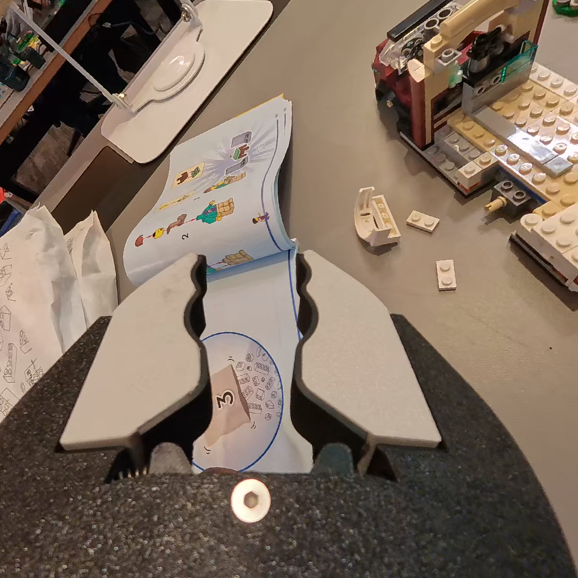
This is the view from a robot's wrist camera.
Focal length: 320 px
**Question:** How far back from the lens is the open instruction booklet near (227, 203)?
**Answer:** 209 millimeters

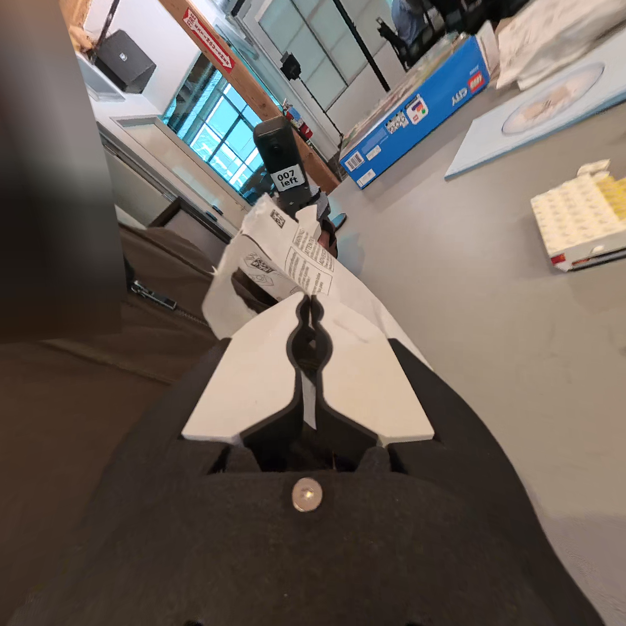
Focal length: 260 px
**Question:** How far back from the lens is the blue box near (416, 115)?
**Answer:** 471 millimeters

